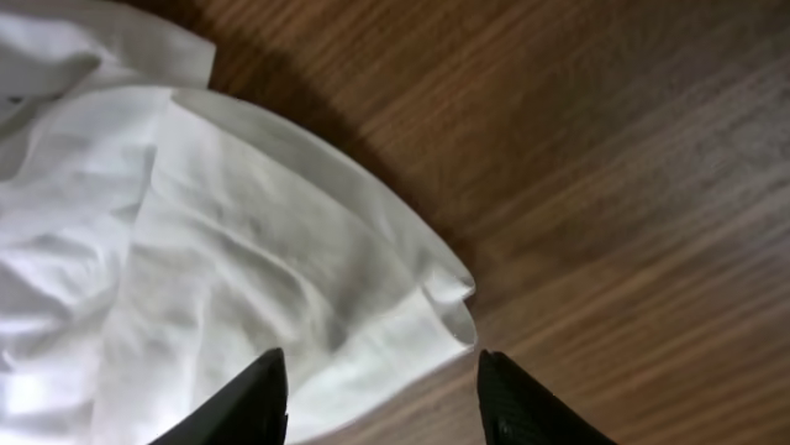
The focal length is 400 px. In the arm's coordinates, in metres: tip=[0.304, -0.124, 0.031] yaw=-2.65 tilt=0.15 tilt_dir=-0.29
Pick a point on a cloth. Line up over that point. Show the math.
Cloth: at (451, 308)
Spot straight below the gripper: (402, 299)
Error right in the image ≈ 0.015 m
Error up in the image ≈ -0.004 m
Image right, in the arm's axes = (cos(yaw), sin(yaw)) = (cos(-2.65), sin(-2.65)) = (-0.882, -0.472)
Image up, in the arm's axes = (-sin(yaw), cos(yaw)) = (0.472, -0.882)
Move = error right × image right + error up × image up = 0.015 × (-0.882, -0.472) + (-0.004) × (0.472, -0.882) = (-0.015, -0.004) m
Target = tip + move = (0.304, -0.124) + (-0.015, -0.004) = (0.289, -0.128) m
Distance to move = √((-0.015)² + (-0.004)²) = 0.016 m
Already lined up (within 0.02 m)? 0.016 < 0.02, so yes
